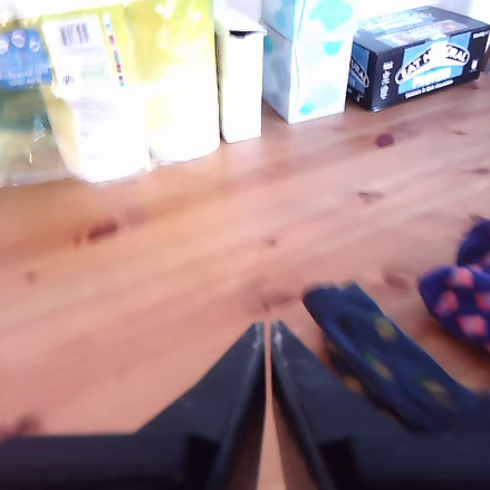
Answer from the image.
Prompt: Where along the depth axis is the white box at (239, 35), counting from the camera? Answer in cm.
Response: 64.1 centimetres.

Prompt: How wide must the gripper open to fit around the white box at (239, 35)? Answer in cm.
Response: Probably around 5.9 centimetres.

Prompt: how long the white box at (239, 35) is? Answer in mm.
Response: Approximately 167 millimetres.

